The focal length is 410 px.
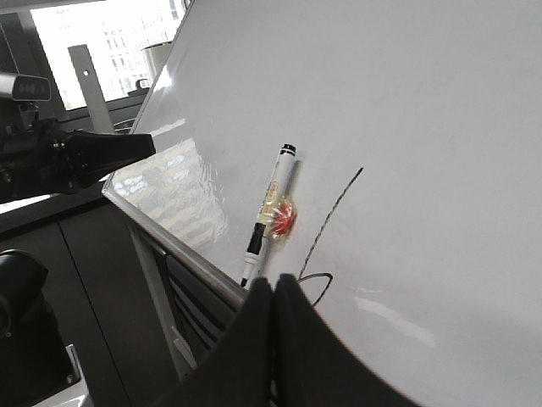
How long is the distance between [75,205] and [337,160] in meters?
0.83

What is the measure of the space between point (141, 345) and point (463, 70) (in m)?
1.12

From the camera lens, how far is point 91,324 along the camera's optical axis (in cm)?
109.1

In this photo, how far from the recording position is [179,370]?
1.13 m

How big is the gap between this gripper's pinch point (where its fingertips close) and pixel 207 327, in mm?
426

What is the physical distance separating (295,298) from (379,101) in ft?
0.98

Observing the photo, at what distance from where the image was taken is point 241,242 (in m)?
0.43

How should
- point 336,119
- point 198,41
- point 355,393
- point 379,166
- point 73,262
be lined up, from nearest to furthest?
point 355,393, point 379,166, point 336,119, point 198,41, point 73,262

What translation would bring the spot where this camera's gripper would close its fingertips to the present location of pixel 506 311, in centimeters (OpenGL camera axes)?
(12.7, -3.2, -11.2)

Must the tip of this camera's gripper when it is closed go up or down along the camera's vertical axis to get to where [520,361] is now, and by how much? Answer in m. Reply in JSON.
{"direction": "down", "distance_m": 0.055}

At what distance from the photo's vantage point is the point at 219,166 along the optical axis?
21.39 inches

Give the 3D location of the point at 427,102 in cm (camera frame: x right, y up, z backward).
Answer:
(11.8, 7.2, -32.3)

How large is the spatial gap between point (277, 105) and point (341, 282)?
246 mm

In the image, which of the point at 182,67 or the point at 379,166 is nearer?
the point at 379,166

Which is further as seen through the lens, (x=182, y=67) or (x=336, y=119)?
(x=182, y=67)

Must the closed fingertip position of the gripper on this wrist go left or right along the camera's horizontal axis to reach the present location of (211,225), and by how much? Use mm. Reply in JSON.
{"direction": "left", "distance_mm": 77}

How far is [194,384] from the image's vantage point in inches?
2.58

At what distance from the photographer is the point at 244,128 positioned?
53.0cm

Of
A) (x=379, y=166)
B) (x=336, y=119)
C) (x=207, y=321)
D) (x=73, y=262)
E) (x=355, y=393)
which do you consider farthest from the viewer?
(x=73, y=262)

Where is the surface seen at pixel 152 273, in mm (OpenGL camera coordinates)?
(-302, -195, -1032)

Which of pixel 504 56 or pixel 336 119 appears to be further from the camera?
pixel 336 119

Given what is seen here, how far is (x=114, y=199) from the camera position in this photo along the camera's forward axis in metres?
0.83

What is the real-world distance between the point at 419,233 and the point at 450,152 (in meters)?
0.06

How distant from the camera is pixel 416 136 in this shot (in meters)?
0.32

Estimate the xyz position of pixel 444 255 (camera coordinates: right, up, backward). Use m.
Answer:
(0.108, -0.039, -0.266)

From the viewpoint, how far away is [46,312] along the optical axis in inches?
18.32

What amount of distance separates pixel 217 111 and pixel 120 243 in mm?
622
